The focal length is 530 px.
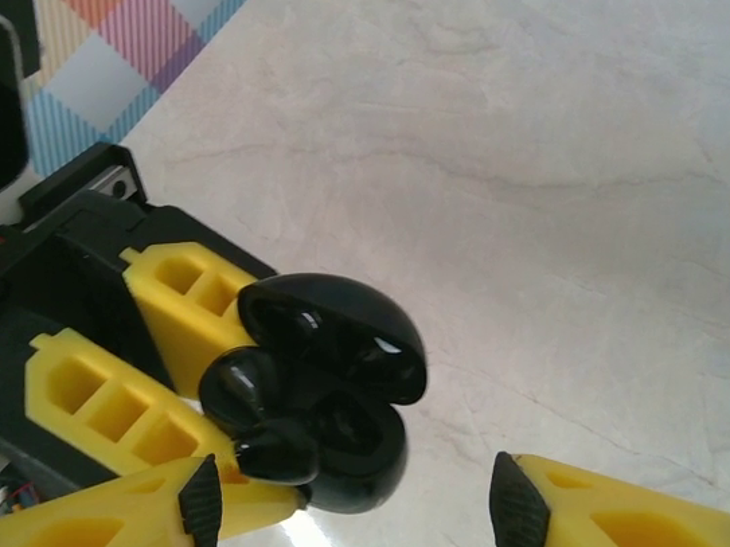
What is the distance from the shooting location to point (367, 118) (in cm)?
47.5

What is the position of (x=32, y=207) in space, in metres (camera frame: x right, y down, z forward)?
(-0.089, -0.018, 0.138)

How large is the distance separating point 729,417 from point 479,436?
135 millimetres

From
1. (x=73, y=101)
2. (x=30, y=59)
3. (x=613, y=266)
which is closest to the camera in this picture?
(x=30, y=59)

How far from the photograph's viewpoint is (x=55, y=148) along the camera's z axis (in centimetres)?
62.4

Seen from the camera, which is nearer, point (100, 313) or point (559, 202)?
point (100, 313)

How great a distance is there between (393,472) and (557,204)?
31.1cm

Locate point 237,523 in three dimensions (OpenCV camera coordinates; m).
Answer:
(-0.027, 0.053, 0.110)

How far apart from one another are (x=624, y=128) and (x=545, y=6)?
0.470 feet

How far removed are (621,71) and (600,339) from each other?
0.673 ft

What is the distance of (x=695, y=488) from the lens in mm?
283

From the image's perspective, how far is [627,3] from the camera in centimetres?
41.8

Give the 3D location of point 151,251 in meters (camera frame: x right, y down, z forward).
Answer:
(-0.054, -0.005, 0.131)

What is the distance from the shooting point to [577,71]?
0.41 metres

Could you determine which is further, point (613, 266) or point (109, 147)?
point (613, 266)

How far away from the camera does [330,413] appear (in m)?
0.11

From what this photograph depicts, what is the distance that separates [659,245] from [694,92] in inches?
4.63

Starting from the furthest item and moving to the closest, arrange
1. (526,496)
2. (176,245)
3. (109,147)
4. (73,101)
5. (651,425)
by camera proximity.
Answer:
(73,101) → (651,425) → (109,147) → (176,245) → (526,496)

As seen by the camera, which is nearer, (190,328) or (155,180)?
(190,328)

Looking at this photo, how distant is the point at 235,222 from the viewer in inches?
19.20

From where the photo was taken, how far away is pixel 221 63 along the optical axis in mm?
592

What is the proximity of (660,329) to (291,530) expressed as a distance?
0.27 meters

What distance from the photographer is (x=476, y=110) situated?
432mm
